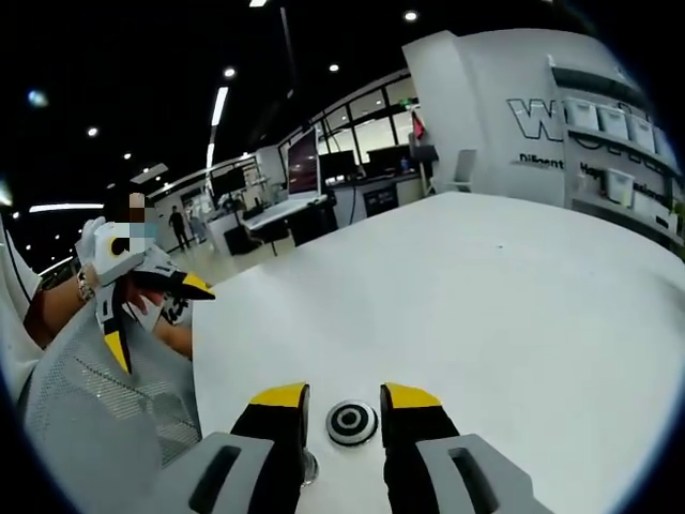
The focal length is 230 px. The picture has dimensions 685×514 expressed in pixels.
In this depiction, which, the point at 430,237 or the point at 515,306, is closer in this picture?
the point at 515,306

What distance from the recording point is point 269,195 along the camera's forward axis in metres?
3.931

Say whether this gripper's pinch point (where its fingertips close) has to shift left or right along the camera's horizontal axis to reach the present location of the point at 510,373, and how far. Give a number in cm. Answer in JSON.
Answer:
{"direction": "right", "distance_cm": 16.1}

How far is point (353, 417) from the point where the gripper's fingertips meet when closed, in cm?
6.4

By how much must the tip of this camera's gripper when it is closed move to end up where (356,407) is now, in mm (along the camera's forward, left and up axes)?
(41, -5, -50)

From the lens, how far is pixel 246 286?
475 millimetres

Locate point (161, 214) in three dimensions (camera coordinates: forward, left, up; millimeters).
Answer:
(3680, 4095, 1302)

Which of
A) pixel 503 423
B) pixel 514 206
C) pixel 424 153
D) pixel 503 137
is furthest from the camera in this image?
pixel 424 153

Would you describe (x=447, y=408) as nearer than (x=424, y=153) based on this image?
Yes

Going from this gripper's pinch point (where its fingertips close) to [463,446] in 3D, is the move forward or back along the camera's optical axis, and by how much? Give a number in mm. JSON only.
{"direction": "back", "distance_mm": 82}

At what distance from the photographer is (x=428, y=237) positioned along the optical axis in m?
0.508

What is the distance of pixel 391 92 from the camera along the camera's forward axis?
2.492 meters

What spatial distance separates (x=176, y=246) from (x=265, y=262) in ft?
16.431

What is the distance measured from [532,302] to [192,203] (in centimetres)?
532.3

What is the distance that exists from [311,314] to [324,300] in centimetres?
3.7

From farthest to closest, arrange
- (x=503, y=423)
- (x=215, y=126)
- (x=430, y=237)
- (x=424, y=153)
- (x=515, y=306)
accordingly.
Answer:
(x=215, y=126)
(x=424, y=153)
(x=430, y=237)
(x=515, y=306)
(x=503, y=423)

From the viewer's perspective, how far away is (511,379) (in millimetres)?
161

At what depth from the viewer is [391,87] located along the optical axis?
2.438 m

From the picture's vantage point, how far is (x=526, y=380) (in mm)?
152

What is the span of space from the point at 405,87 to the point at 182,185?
4689mm

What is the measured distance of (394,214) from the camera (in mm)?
743

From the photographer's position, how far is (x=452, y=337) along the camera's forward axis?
9.23 inches

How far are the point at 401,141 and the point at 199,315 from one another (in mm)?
3276

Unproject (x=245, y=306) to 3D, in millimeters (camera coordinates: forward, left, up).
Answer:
(395, 188, -63)

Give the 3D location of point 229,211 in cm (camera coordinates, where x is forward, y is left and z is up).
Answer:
(322.4, 187.1, 99.6)

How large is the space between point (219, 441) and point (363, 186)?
2101 millimetres

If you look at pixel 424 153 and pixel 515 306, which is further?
pixel 424 153
